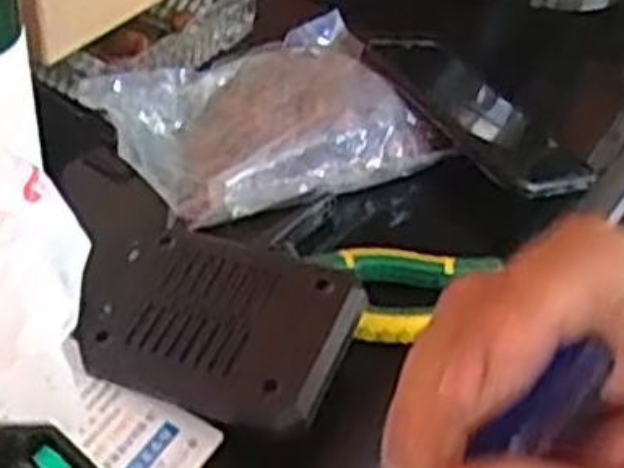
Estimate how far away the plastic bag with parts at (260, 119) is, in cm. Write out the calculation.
Edge pixels: (77, 91), (444, 155)
Physical size ≈ 23.2 cm
Size in pixels = sqrt((444 - 77)^2 + (155 - 91)^2) = 373 px
Focal length ≈ 1010 px
Depth = focal length * physical size / size in pixels = 1010 * 23.2 / 373 = 62.8 cm
